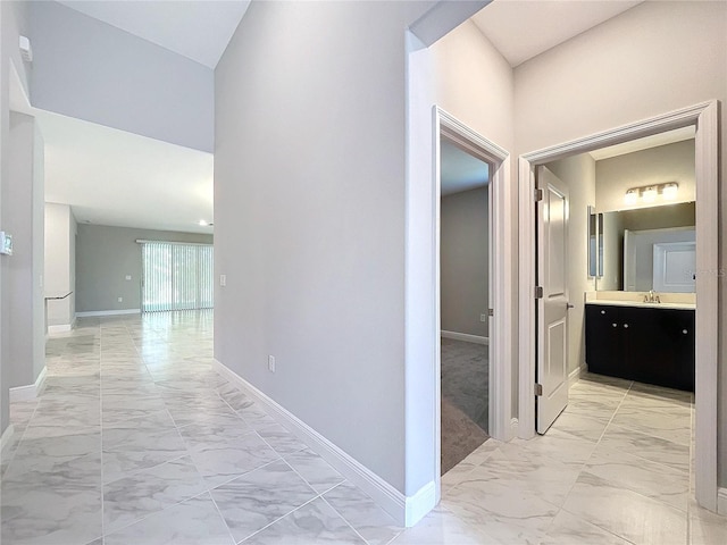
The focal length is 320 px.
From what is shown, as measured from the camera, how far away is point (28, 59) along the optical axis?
2486 millimetres

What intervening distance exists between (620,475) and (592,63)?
2502 millimetres

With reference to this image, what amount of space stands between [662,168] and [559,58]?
2458 mm

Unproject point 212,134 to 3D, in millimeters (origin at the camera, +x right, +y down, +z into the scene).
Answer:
(-1737, -1593, 3676)

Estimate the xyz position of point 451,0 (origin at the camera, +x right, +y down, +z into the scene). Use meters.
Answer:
(0.34, -1.06, 1.24)

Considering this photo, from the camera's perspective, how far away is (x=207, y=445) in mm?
2064

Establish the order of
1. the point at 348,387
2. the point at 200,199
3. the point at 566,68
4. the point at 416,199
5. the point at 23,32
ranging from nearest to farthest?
the point at 416,199 < the point at 348,387 < the point at 566,68 < the point at 23,32 < the point at 200,199

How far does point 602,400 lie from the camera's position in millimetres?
2949

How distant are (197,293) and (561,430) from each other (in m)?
10.3

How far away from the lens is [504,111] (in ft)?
7.41

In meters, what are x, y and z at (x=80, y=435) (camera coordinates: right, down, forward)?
(-1.95, 1.12, 2.19)

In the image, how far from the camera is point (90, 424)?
237 cm

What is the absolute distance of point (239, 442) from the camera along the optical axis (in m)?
2.11

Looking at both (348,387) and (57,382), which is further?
(57,382)

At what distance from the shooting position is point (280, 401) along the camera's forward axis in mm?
2383

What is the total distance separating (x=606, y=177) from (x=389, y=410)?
416 cm

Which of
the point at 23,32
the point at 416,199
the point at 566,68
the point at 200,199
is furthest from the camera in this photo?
the point at 200,199

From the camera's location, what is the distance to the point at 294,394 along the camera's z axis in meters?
2.20

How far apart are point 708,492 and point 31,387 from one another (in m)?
4.82

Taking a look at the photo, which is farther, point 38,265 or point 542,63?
point 38,265

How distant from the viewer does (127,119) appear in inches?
125

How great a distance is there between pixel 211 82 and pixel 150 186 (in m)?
2.21

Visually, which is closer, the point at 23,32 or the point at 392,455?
the point at 392,455
